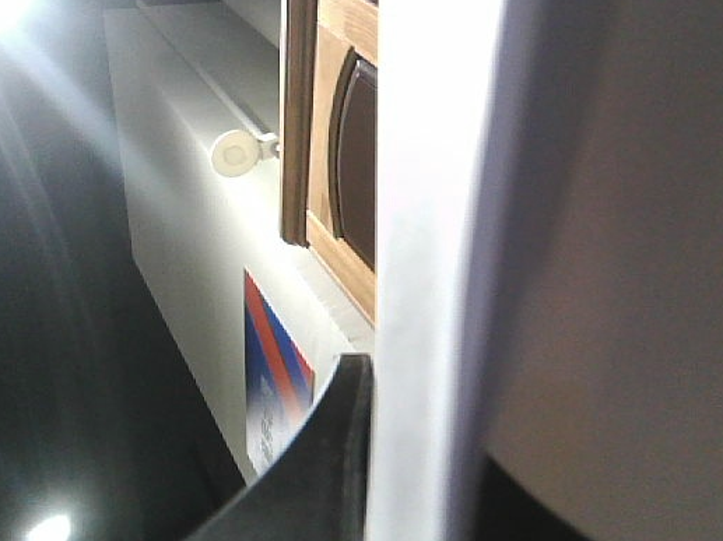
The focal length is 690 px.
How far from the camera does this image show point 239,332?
5.154 feet

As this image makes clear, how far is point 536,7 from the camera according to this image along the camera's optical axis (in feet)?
0.261

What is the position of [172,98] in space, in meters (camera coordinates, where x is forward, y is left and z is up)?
(1.606, 0.440, 0.402)

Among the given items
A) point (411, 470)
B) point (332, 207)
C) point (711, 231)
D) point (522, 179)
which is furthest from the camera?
point (332, 207)

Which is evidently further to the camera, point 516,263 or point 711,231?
point 711,231

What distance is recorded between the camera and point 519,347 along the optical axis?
129 mm

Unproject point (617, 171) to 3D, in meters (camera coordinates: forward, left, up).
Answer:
(0.126, -0.047, 0.018)

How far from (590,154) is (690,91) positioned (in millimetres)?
25

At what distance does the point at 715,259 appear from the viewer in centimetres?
17.7

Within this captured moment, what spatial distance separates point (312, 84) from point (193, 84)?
82.7cm

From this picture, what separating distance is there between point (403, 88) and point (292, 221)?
99.7 cm

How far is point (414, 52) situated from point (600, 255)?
0.064 metres

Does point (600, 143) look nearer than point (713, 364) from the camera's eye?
Yes

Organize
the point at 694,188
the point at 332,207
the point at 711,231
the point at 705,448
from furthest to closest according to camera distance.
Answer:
1. the point at 332,207
2. the point at 705,448
3. the point at 711,231
4. the point at 694,188

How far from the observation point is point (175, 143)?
5.384 feet

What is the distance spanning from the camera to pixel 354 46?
2.652ft

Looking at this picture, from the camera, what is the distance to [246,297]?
145.2cm

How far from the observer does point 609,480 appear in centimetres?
16.2

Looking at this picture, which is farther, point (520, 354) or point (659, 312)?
point (659, 312)

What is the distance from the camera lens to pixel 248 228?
1.323 meters

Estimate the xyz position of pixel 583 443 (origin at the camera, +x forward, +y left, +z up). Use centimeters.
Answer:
(15.3, -4.9, -3.8)

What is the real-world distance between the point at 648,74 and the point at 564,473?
0.083 m

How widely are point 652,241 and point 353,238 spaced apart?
804mm
